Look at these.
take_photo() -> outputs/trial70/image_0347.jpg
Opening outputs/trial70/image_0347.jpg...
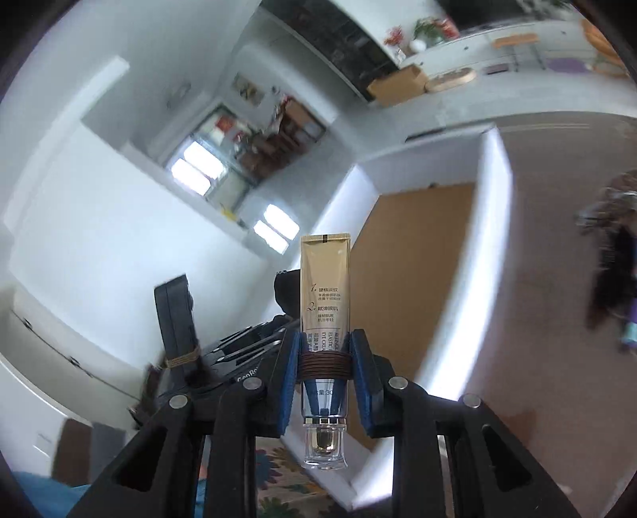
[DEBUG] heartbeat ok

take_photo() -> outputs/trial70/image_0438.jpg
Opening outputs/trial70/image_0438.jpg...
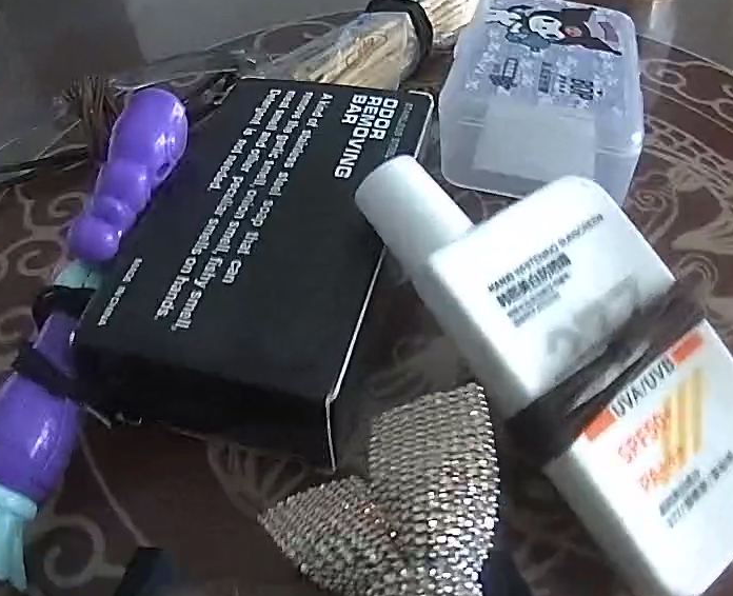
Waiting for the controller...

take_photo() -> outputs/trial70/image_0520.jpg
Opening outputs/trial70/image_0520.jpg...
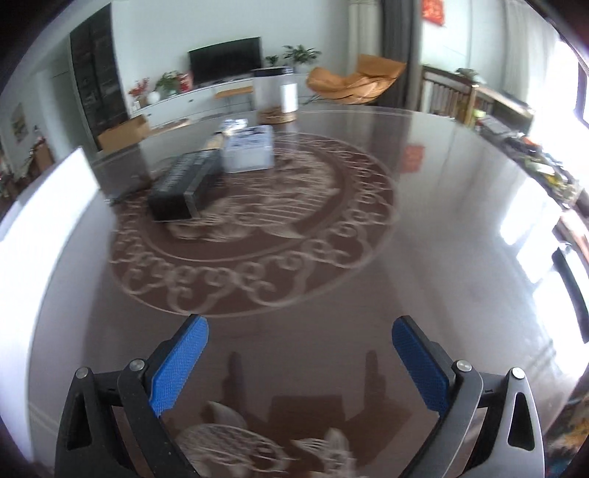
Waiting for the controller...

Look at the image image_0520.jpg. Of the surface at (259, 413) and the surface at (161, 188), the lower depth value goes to the surface at (259, 413).
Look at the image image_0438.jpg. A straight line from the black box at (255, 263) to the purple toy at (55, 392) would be 5 centimetres long.
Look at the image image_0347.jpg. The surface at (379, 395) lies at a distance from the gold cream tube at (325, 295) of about 6 centimetres.
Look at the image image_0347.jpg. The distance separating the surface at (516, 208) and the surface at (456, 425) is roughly 39 centimetres.
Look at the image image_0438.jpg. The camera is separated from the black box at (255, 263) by 15 centimetres.
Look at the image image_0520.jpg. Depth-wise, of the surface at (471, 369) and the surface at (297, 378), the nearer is the surface at (471, 369).
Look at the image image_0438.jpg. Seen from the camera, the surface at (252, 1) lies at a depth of 33 centimetres.
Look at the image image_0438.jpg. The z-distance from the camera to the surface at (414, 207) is 14 centimetres.
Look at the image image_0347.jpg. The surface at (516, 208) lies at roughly 30 centimetres from the camera.
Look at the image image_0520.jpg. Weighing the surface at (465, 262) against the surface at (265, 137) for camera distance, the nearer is the surface at (465, 262).
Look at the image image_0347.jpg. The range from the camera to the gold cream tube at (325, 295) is 13 centimetres.
